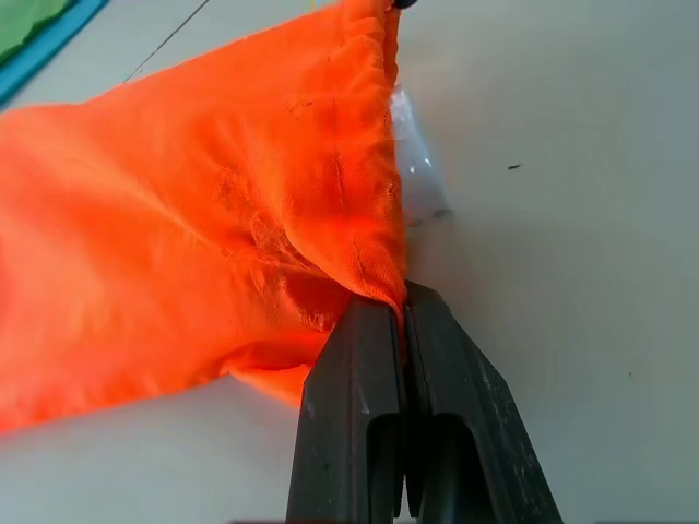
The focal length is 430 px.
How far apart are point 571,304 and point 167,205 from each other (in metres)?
0.110

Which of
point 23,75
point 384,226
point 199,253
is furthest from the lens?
point 23,75

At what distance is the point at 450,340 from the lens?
71mm

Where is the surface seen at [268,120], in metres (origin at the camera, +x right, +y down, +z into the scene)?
(-0.020, -0.035, 0.105)

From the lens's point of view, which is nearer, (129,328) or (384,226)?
(384,226)

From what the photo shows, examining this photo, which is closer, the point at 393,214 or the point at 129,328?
the point at 393,214

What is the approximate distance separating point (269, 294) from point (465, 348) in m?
0.053

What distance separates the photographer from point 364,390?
2.56 inches

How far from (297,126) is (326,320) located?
4.5 centimetres

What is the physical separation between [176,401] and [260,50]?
10.6 cm

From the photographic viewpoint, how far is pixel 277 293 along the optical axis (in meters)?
0.105

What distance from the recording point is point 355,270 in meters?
0.083

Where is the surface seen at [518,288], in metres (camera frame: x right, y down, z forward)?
(0.042, 0.006, 0.109)

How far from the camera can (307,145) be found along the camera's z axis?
0.315ft

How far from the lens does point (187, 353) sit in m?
0.124

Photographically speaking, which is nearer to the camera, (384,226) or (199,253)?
(384,226)

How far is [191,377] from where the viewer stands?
125 millimetres

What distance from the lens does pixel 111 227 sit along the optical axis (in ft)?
0.458

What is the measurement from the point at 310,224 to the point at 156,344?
71 mm

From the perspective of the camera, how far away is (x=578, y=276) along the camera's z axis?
0.349 feet

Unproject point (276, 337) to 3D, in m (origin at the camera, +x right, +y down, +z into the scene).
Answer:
(-0.018, 0.018, 0.107)

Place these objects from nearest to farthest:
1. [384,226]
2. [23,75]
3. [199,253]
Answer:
[384,226] < [199,253] < [23,75]
